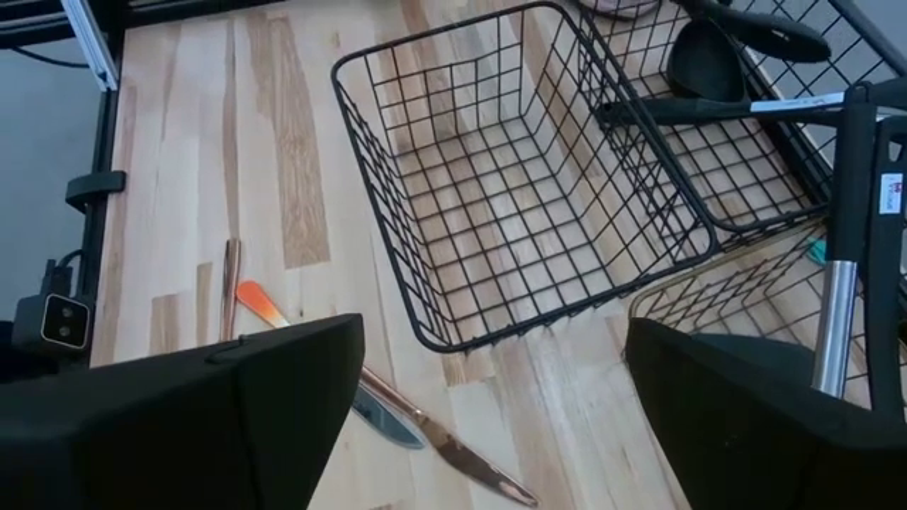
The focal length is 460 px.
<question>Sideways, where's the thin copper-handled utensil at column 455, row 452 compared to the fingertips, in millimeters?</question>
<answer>For the thin copper-handled utensil at column 455, row 452: 10 millimeters to the left.</answer>
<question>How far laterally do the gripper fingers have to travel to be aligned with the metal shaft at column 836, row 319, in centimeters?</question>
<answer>Around 26 centimeters to the right.</answer>
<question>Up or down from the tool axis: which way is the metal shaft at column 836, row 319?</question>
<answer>For pointing at the metal shaft at column 836, row 319, the required vertical shift in the gripper's own frame is down.</answer>
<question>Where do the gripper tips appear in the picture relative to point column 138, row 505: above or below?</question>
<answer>In the picture, the gripper tips are above point column 138, row 505.</answer>
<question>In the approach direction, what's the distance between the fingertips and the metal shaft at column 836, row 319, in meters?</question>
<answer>0.19 meters ahead.</answer>
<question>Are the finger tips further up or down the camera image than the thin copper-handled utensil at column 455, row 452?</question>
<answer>In the camera image, the finger tips appear further up.</answer>
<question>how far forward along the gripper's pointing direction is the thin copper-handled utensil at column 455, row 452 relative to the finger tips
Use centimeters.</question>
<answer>About 21 centimeters along the axis.</answer>
